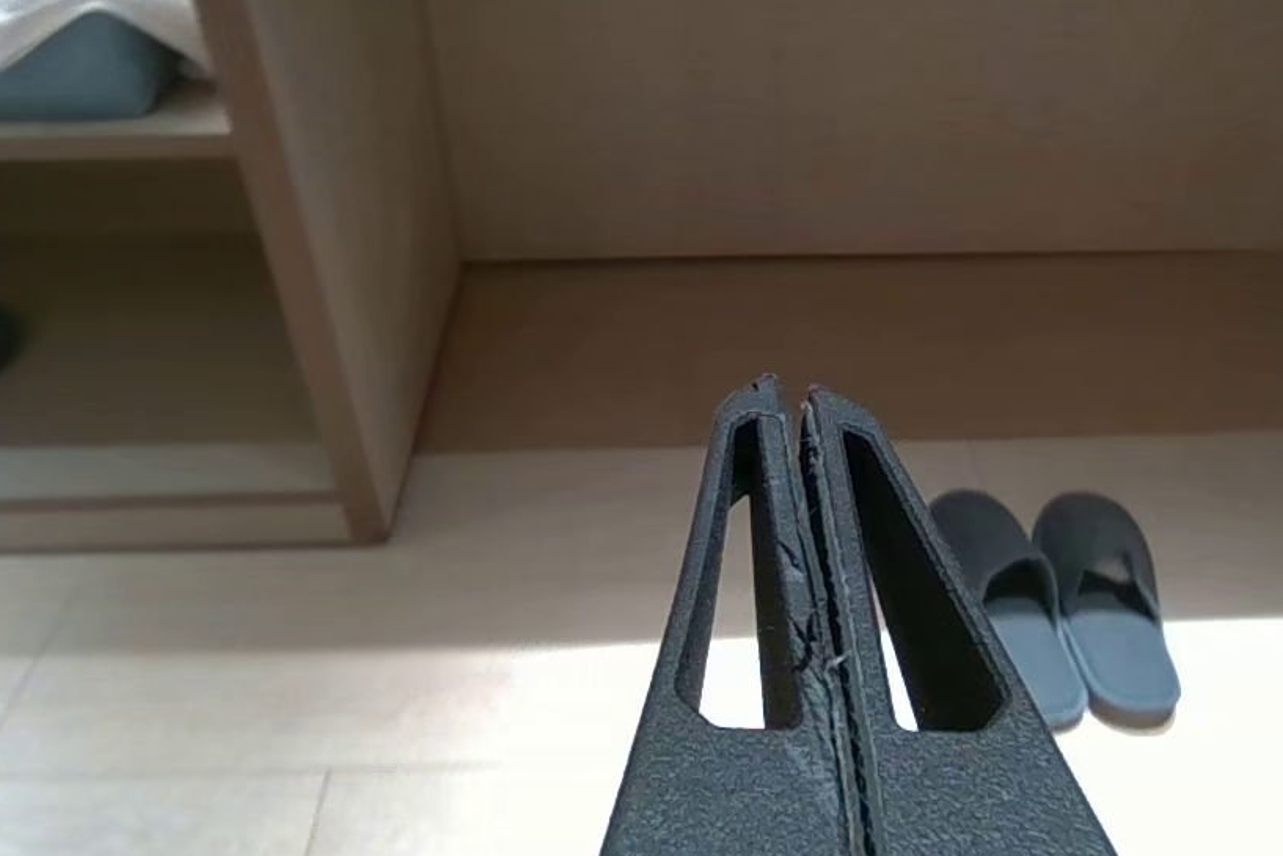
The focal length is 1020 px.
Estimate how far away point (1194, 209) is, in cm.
139.3
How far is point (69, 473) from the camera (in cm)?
97.3
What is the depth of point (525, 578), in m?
0.98
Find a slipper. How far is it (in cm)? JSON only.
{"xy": [1007, 577], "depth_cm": 93.7}
